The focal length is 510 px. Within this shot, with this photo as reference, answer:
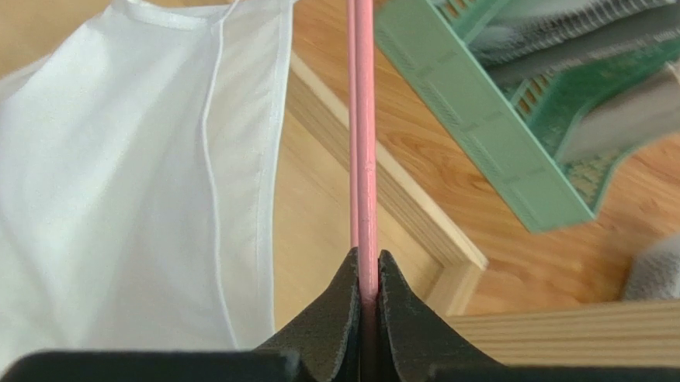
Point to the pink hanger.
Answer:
[363,87]

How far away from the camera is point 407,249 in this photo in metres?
0.502

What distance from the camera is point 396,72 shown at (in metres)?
0.564

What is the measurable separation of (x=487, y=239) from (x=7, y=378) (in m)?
0.574

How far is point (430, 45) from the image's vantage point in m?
0.516

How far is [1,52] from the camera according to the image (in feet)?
1.196

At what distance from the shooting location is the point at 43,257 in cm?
25.4

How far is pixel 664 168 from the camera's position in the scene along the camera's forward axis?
83.9 centimetres

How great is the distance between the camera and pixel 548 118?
630 millimetres

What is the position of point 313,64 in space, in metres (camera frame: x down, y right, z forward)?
(-0.126, -0.026, 0.507)

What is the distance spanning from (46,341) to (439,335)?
0.249 meters

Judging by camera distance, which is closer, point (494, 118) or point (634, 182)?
point (494, 118)

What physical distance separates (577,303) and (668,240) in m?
0.167

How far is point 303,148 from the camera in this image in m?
0.472

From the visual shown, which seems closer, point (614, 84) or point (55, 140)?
point (55, 140)

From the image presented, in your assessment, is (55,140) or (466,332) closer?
(55,140)

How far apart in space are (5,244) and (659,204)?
0.882 metres

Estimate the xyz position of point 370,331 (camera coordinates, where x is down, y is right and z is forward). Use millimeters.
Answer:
(24, 5, 87)
